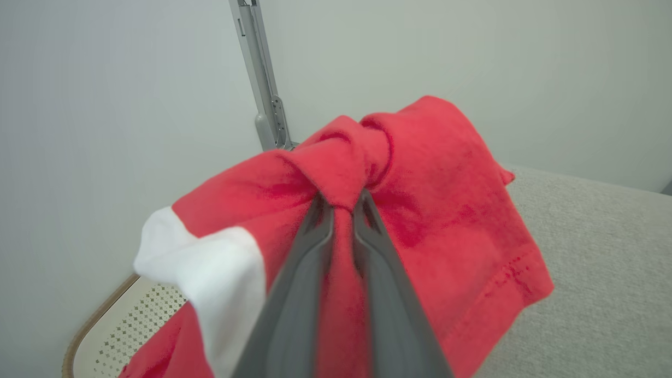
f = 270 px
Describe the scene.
A gripper with dark fingers holds up a bunched red and white cloth item. Behind it are a pale wall, a grey metal bar and a light grey surface. Part of a cream perforated plastic item shows at the lower left.
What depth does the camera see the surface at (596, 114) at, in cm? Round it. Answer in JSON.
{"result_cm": 49}
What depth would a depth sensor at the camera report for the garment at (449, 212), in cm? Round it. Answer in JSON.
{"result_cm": 11}
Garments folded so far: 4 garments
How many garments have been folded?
4 garments
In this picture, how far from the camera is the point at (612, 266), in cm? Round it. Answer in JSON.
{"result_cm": 20}
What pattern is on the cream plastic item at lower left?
Rows of small holes
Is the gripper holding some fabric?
Yes, the gripper is pinching a piece of fabric.
